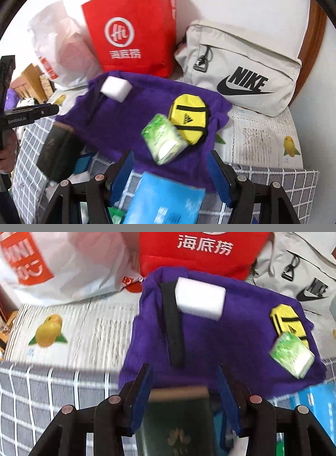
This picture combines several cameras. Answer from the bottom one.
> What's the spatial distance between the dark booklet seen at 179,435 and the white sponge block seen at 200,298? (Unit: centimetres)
About 19.2 centimetres
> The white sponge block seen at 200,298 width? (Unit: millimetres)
About 56 millimetres
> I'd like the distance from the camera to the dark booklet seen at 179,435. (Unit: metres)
About 0.129 metres
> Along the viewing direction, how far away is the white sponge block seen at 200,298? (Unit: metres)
About 0.254 metres
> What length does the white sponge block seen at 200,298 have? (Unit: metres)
About 0.079 metres
